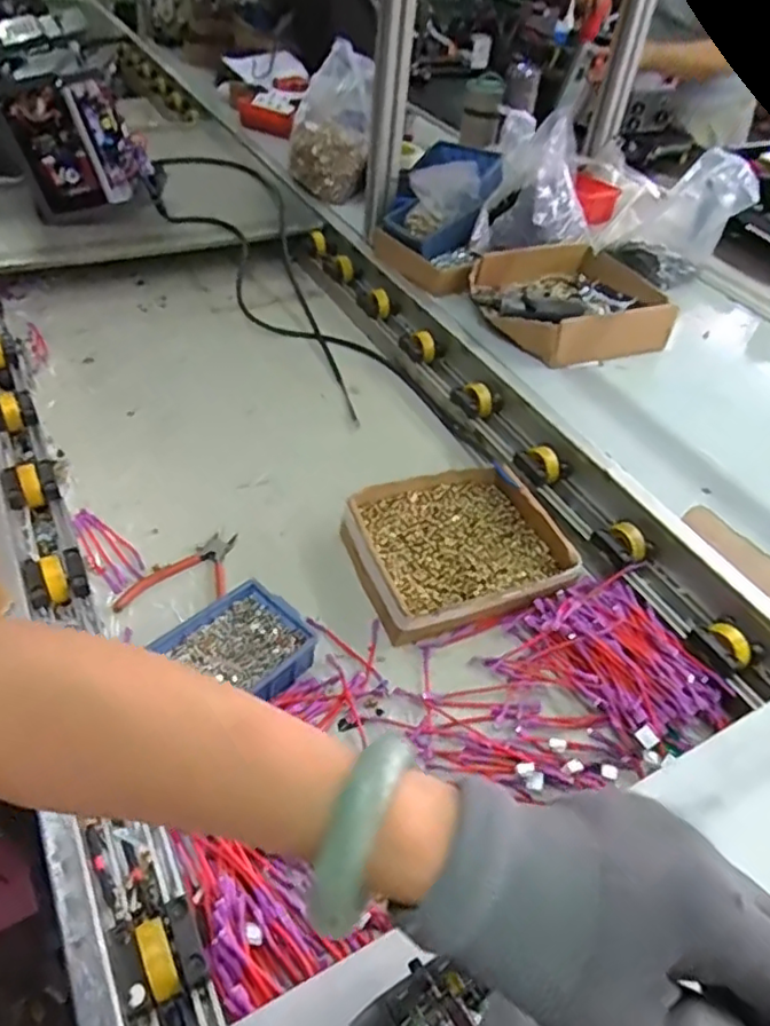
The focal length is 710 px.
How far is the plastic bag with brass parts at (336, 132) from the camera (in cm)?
131.1
